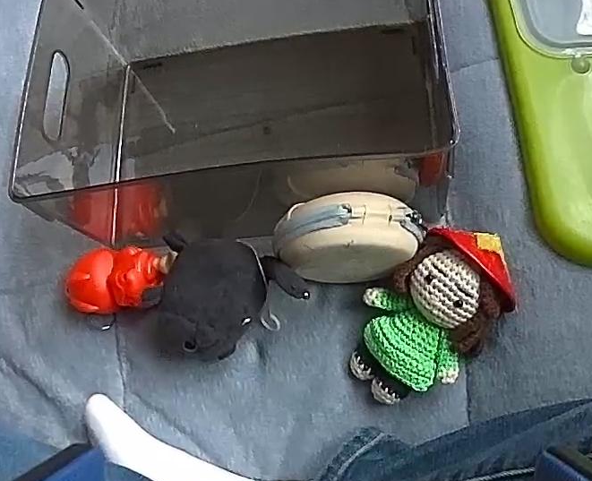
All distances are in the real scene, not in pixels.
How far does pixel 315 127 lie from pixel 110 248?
0.190m

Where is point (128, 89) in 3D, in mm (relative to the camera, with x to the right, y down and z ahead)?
(-154, -141, 590)

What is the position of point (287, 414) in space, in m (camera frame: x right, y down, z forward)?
(-0.007, 0.127, 0.476)

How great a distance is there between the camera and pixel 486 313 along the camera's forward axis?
0.420 metres

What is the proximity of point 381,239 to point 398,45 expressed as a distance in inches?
8.24

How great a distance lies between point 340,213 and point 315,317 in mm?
110

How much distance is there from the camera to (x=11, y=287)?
0.549 metres

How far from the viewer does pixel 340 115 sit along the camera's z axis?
1.757ft

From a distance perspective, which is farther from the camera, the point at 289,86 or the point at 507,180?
the point at 289,86

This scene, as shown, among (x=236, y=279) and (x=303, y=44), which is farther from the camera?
(x=303, y=44)

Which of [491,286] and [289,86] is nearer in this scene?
[491,286]

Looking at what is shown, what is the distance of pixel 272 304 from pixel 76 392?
0.176m

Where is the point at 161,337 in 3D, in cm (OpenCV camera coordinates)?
(-10.5, 7.4, 51.0)

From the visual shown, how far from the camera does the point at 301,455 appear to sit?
0.467 meters

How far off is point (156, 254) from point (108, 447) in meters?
0.152

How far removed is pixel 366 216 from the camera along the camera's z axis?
16.15 inches

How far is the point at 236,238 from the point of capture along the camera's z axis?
49.7cm

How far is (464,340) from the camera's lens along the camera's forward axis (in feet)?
1.414

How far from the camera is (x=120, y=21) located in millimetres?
550

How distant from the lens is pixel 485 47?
1.660ft

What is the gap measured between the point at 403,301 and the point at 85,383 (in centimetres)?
26.1
